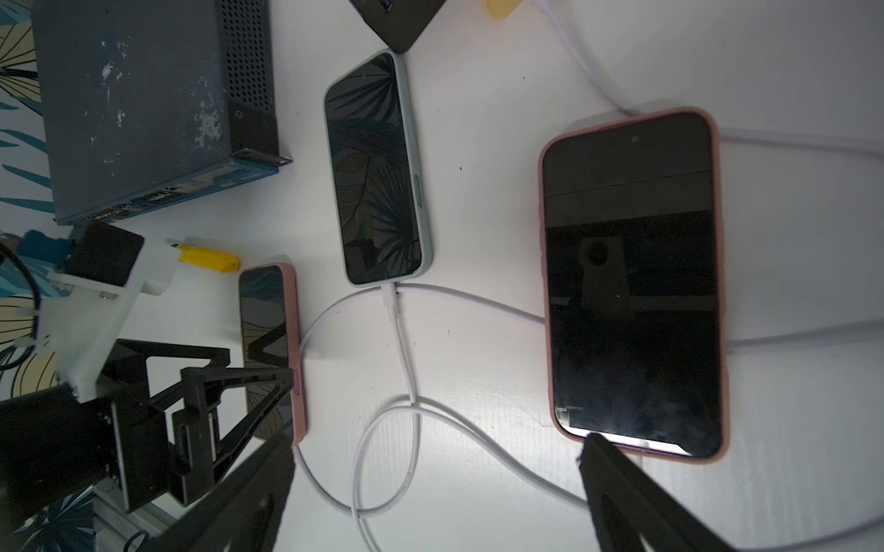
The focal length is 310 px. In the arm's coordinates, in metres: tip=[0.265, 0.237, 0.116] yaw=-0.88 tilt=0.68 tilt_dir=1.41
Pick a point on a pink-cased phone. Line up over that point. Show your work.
Pink-cased phone: at (652, 453)
Spot straight below the gripper: (517, 366)
Gap right in the picture ≈ 0.066 m
Gap up in the picture ≈ -0.027 m
Picture right, in the arm's axes = (cos(yaw), sin(yaw)) = (cos(-0.88), sin(-0.88)) = (0.637, -0.771)
Picture up, in the arm's axes = (-sin(yaw), cos(yaw)) = (0.771, 0.637)
Move = gap right × picture right + gap up × picture up = 0.066 × (0.637, -0.771) + (-0.027) × (0.771, 0.637) = (0.021, -0.068) m
Goal = tip + move = (0.265, 0.237) + (0.021, -0.068) = (0.286, 0.169) m
Length of the move = √(0.021² + (-0.068)²) = 0.071 m
Lined up already (within 0.02 m)? 0.071 ≥ 0.02, so no
